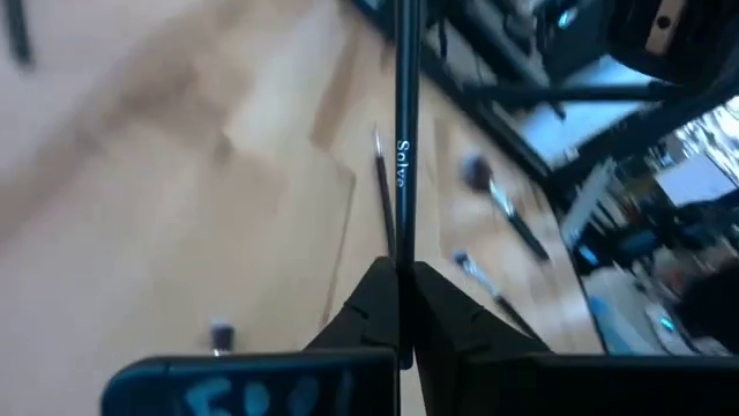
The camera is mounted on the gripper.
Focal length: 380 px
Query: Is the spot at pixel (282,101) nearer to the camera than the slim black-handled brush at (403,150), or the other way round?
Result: the slim black-handled brush at (403,150)
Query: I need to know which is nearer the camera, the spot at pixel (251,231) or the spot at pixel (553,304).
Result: the spot at pixel (251,231)
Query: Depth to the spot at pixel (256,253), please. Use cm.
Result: 17.4 cm
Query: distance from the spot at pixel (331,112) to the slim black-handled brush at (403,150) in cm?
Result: 21.4 cm
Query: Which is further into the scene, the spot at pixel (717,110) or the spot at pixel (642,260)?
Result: the spot at pixel (642,260)
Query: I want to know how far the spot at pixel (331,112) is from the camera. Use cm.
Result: 28.4 cm
